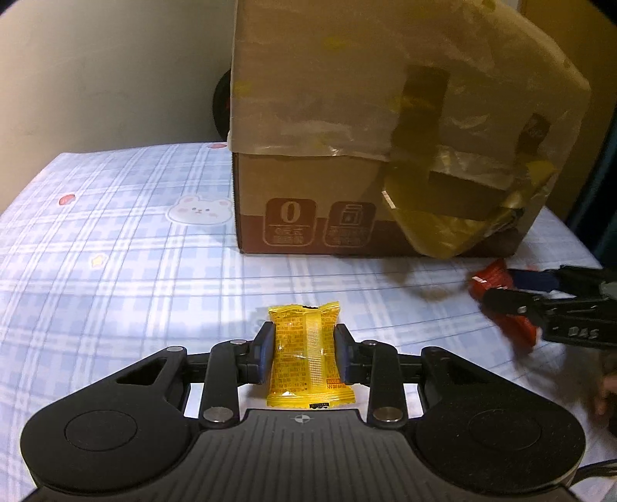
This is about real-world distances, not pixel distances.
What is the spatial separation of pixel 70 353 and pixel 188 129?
1.24m

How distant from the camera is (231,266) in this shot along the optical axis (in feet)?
0.70

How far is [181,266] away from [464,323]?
22.2 cm

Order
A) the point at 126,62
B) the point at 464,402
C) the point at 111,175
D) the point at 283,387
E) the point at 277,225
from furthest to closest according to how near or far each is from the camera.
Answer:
the point at 126,62 > the point at 111,175 > the point at 277,225 > the point at 283,387 > the point at 464,402

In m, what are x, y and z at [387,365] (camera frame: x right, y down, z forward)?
(0.025, 0.033, 0.083)

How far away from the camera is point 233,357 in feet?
0.29

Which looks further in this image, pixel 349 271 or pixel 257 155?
pixel 349 271

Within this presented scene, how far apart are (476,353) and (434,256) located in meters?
0.08

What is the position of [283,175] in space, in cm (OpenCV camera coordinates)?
(-1.4, -5.3, 18.0)

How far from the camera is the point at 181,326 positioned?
17.1cm

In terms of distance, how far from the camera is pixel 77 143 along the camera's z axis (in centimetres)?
69.1

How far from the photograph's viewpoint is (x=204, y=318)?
7.00 inches

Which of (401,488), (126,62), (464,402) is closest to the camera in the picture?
(401,488)

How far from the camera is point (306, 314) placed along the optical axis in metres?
0.14

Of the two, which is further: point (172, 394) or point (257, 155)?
point (257, 155)

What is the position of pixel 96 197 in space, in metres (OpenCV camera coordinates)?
(-0.242, -0.072, 0.265)

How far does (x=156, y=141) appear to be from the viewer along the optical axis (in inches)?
39.97

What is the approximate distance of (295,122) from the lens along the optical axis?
154 millimetres

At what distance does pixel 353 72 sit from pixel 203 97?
125.1 centimetres

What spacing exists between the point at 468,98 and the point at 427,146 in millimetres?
45

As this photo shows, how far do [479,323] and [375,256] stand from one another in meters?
0.11

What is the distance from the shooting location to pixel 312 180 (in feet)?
0.60
